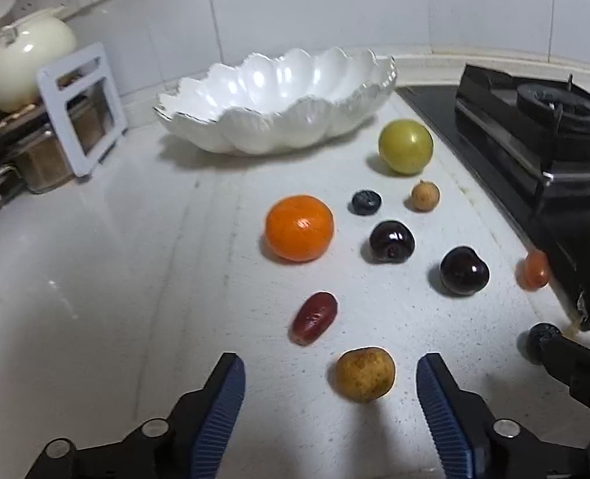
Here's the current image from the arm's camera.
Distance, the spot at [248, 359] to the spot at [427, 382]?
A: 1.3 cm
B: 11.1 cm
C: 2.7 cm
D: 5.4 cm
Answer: B
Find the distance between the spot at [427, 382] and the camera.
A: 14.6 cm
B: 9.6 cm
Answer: B
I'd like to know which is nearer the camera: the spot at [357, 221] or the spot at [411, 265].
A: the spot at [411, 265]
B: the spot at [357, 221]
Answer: A
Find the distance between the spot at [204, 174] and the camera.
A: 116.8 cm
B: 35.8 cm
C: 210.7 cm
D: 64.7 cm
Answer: B
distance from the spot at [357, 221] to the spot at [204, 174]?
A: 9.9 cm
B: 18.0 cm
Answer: B
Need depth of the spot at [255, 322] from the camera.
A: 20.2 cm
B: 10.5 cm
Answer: A
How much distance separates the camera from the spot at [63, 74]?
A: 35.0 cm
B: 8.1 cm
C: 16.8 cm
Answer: A
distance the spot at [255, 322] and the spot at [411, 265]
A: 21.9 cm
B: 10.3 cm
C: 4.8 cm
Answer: B
